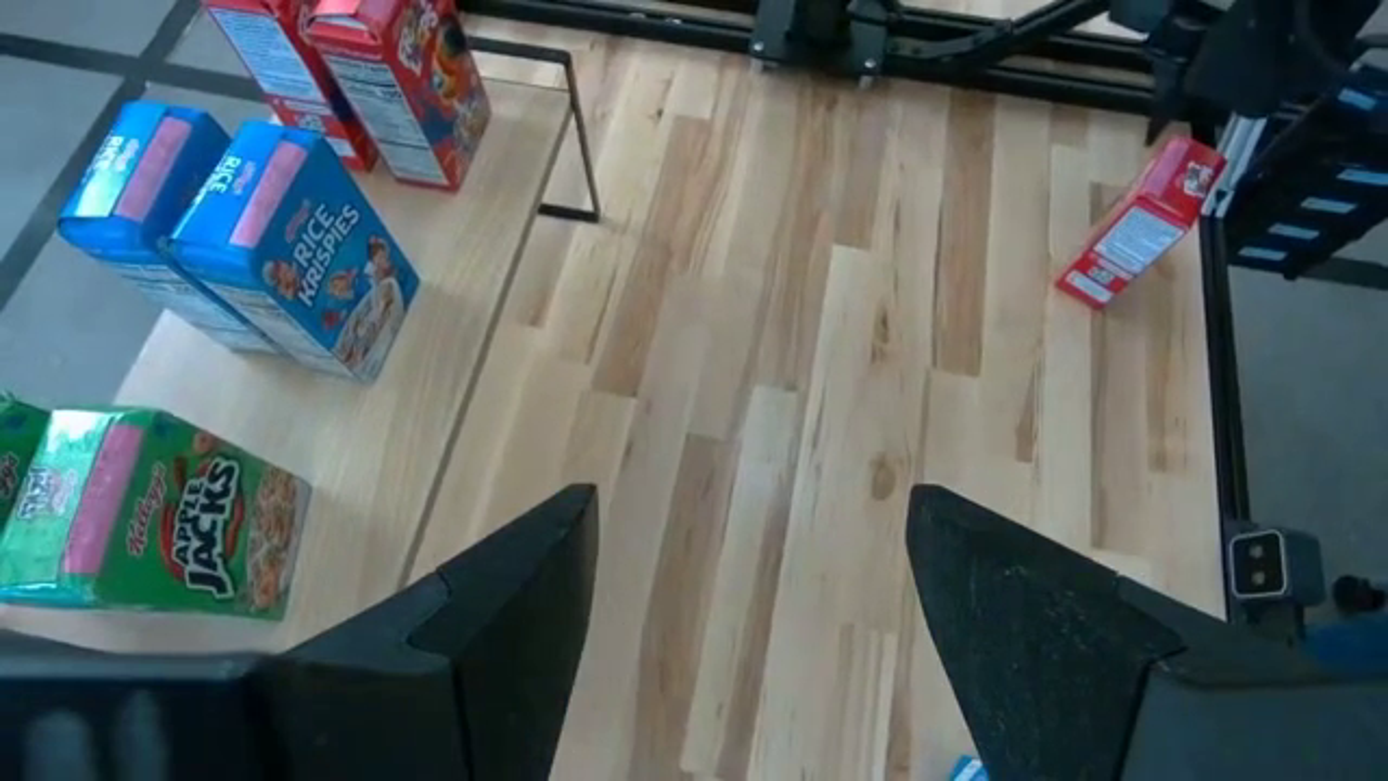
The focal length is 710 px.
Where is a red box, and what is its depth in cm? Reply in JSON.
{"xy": [1139, 218], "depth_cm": 49.2}
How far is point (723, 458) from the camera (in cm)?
54.1
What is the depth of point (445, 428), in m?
0.393
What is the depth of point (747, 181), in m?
0.638
